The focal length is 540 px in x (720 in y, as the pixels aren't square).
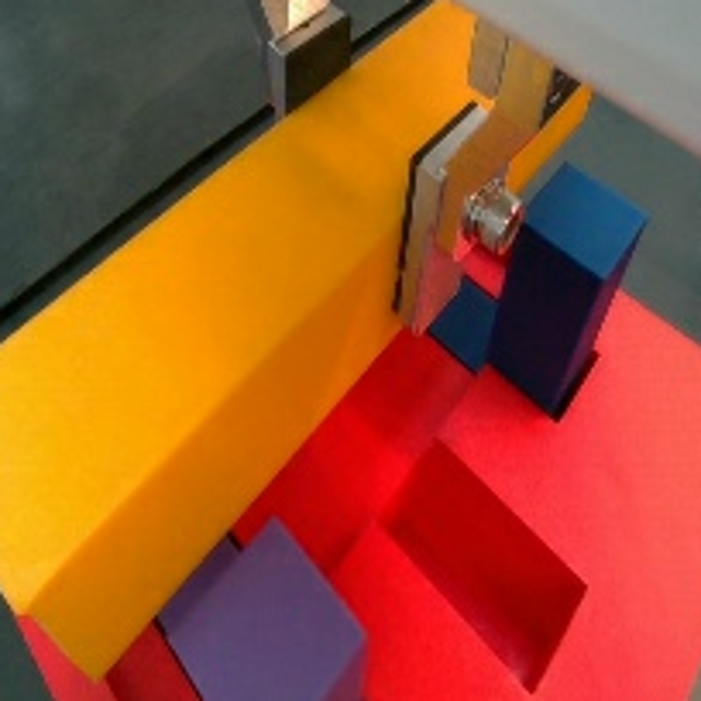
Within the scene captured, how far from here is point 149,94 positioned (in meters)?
0.333

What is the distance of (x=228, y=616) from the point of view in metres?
0.113

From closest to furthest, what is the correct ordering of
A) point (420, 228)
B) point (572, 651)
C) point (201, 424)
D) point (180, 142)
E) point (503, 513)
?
point (201, 424), point (420, 228), point (572, 651), point (503, 513), point (180, 142)

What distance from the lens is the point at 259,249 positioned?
11.0cm

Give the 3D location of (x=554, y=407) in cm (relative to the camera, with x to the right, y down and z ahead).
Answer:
(7.5, 1.6, 20.1)

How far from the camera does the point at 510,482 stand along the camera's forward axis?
7.51 inches

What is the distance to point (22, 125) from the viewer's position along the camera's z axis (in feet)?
0.966

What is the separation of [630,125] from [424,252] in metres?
0.338

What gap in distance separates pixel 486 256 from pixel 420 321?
14.0 cm

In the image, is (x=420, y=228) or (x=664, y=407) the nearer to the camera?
(x=420, y=228)

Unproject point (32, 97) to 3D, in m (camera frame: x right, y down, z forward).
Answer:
(-0.181, -0.108, 0.297)

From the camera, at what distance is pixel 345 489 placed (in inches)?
7.87

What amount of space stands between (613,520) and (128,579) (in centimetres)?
15.7

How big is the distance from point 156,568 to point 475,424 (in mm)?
131

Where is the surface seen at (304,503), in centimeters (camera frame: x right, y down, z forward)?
(-1.7, 4.2, 19.7)

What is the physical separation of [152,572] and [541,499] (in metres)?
0.135

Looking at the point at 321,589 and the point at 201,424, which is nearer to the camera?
the point at 201,424

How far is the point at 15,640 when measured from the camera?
0.213 meters

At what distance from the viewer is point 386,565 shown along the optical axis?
177 mm

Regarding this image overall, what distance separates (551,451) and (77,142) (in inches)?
11.27

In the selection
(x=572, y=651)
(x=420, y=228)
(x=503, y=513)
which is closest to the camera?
(x=420, y=228)

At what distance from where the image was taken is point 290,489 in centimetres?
20.0
